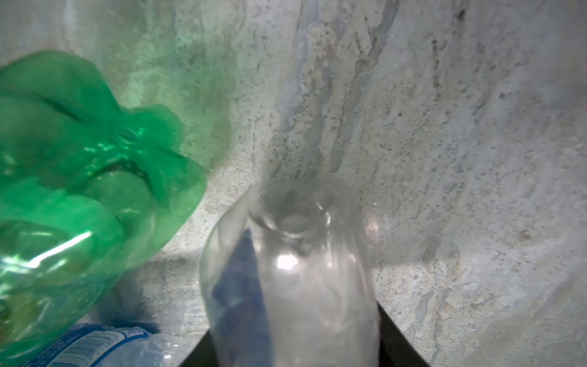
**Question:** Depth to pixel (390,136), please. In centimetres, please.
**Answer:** I'd say 8.8 cm.

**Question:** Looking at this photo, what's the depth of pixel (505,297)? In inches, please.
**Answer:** It's roughly 4.2 in from the lens.

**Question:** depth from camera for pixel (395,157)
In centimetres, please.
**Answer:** That's 9.0 cm.

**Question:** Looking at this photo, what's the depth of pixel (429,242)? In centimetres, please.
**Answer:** Estimated at 10.1 cm.

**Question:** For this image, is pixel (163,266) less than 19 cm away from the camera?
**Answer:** yes

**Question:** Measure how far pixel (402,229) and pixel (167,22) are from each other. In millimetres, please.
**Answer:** I get 130 mm.

